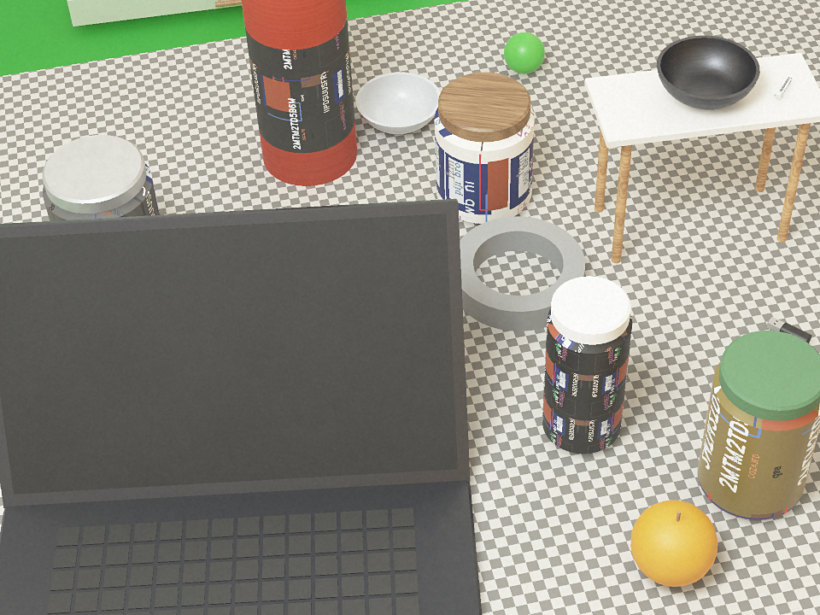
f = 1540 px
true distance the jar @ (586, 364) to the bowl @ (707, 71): 30.7 cm
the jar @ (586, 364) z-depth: 110.2 cm
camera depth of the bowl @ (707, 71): 126.1 cm
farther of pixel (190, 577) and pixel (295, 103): pixel (295, 103)
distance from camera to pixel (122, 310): 111.3 cm
